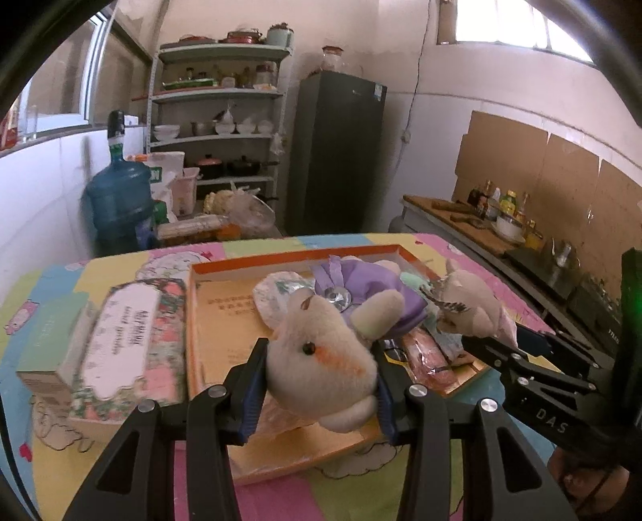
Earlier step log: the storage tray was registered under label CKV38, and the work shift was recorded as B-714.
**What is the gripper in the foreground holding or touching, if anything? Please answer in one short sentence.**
The gripper is holding a cream-coloured plush toy.

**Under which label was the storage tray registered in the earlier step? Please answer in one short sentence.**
The storage tray was registered under label CKV38.

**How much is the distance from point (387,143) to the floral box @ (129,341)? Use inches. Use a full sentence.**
The straight-line distance between point (387,143) and the floral box @ (129,341) is 85.9 inches.

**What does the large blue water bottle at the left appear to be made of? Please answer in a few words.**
Translucent blue plastic

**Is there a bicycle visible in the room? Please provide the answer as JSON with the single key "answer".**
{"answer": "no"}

